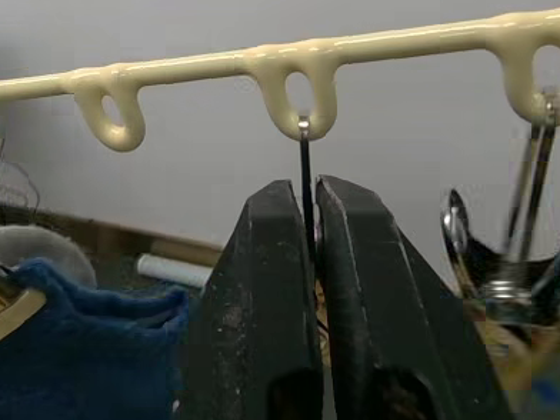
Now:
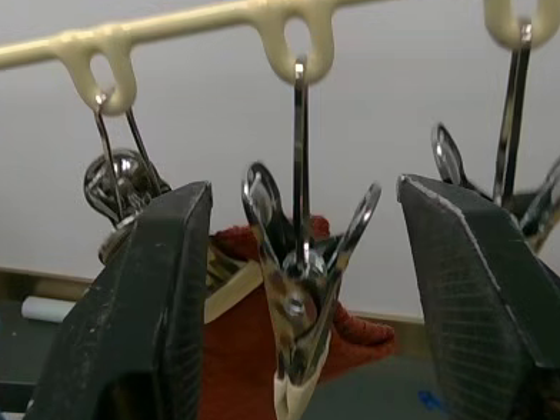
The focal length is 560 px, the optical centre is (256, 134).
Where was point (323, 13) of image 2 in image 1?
moved
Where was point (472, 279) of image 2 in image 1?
on the gripper
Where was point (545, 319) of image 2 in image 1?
on the gripper
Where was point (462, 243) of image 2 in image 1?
on the gripper
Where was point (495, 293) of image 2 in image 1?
on the gripper
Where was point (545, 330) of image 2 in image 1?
on the gripper
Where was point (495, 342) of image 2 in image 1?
on the gripper
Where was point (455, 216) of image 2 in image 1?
on the gripper
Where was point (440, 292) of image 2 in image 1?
on the gripper
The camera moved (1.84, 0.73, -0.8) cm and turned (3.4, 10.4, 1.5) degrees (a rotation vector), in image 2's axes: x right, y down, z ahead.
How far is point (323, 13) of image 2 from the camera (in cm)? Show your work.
Match in image 1: it moved, so can't triangulate
Depth ≈ 13.6 cm
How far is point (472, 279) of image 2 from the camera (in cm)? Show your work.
Match in image 1: it moves with the camera, so can't triangulate
Depth ≈ 7.3 cm
